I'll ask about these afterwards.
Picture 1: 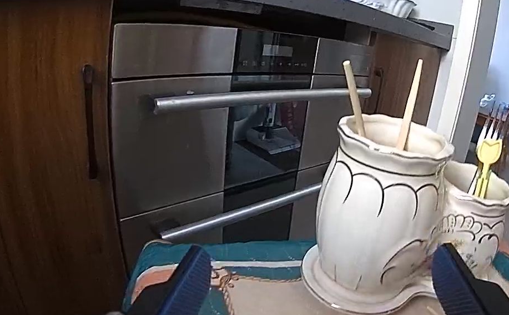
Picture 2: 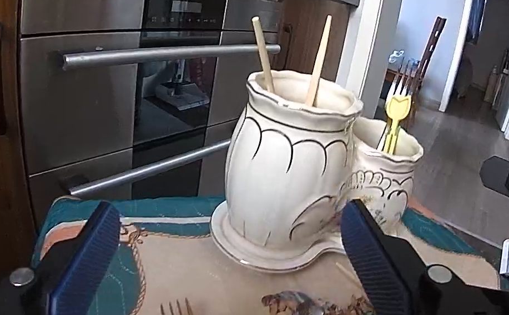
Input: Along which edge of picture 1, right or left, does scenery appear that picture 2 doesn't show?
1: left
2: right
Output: 1: left
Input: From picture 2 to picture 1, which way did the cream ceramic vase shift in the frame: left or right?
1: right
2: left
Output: 1: right
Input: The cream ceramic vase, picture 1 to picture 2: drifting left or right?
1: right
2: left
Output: 2: left
